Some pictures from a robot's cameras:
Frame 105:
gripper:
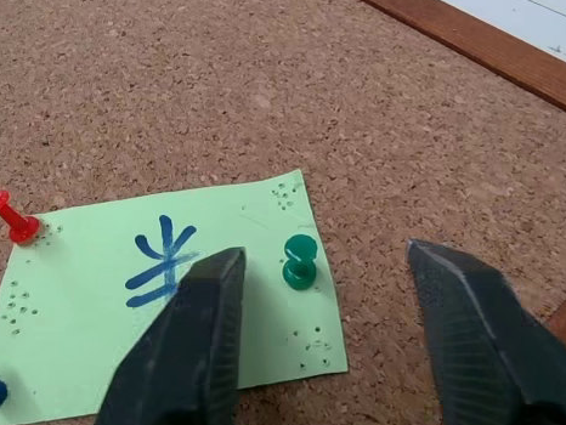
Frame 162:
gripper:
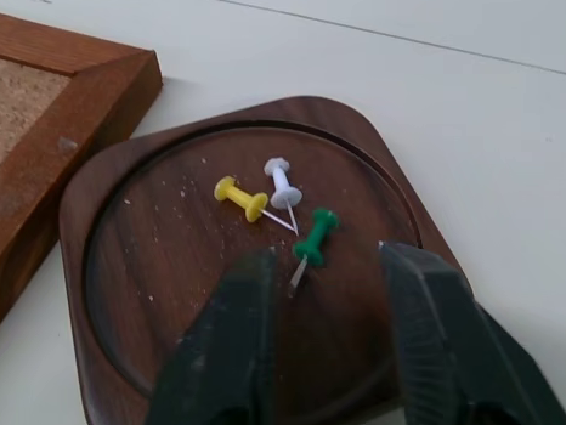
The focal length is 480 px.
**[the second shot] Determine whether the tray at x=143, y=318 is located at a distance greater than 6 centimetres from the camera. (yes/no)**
Yes.

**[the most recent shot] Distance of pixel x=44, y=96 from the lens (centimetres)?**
14.3

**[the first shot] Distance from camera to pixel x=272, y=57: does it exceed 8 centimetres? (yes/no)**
Yes.

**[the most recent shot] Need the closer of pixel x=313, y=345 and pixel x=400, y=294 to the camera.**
pixel x=400, y=294

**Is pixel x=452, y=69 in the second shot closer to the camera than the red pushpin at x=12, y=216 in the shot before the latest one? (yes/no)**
No.

